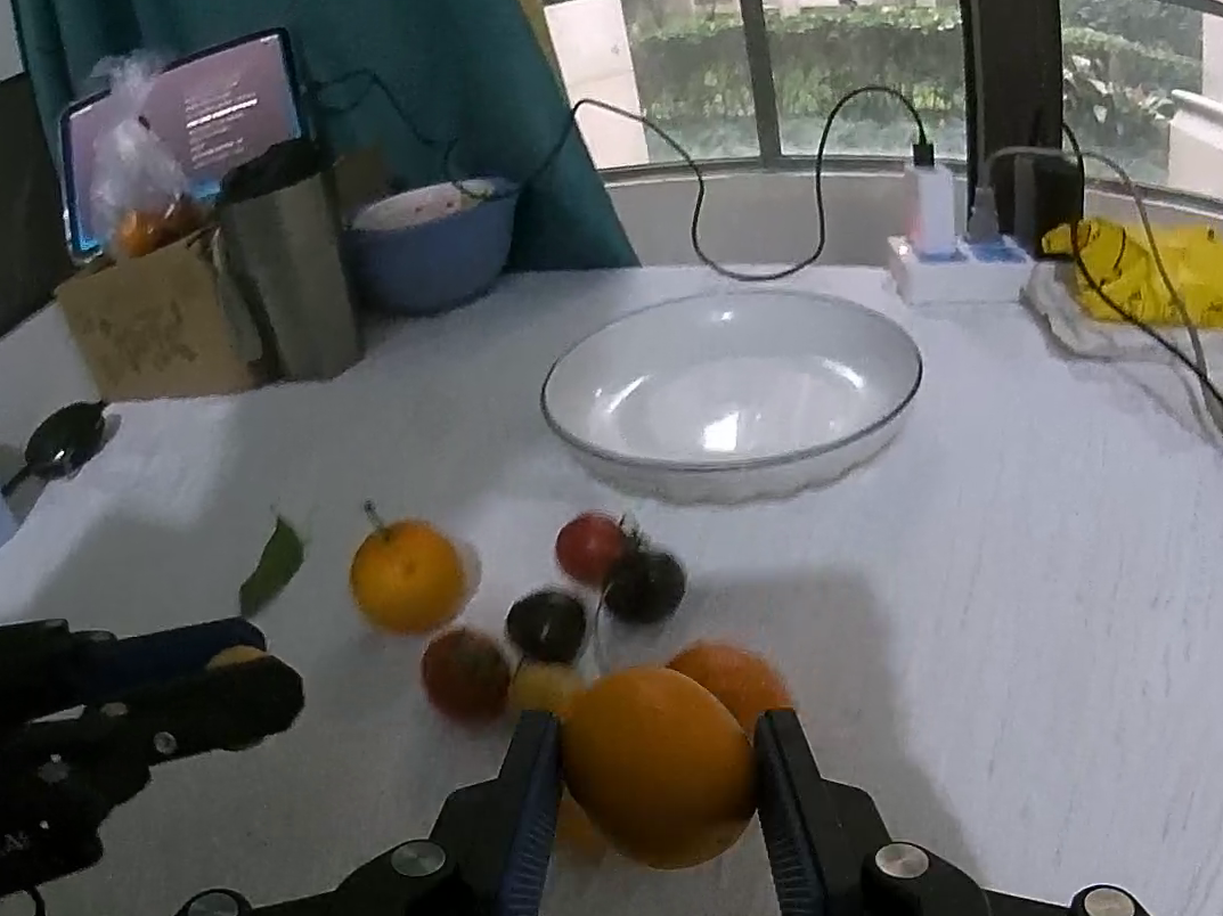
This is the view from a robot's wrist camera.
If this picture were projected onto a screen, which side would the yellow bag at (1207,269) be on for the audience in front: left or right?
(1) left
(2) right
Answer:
2
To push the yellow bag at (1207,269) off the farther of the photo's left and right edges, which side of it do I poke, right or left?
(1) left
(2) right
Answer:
2
